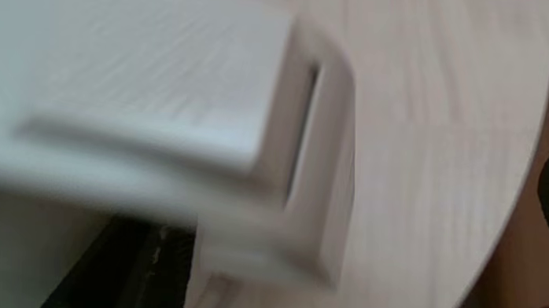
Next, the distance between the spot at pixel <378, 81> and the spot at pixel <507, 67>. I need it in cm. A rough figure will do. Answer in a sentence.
In the real scene, the spot at pixel <378, 81> and the spot at pixel <507, 67> are separated by 6 cm, point to point.
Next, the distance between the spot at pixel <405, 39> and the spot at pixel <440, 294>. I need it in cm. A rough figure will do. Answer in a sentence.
In the real scene, the spot at pixel <405, 39> and the spot at pixel <440, 294> are separated by 13 cm, point to point.
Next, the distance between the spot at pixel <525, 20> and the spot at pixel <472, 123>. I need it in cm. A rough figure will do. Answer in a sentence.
In the real scene, the spot at pixel <525, 20> and the spot at pixel <472, 123> are separated by 6 cm, point to point.
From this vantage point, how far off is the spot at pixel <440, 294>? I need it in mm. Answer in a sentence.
Looking through the camera, the spot at pixel <440, 294> is about 211 mm away.
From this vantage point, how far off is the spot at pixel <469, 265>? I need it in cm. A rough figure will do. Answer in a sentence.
Relative to the camera, the spot at pixel <469, 265> sits at a depth of 21 cm.
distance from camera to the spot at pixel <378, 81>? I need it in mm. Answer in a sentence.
The spot at pixel <378, 81> is at a depth of 248 mm.
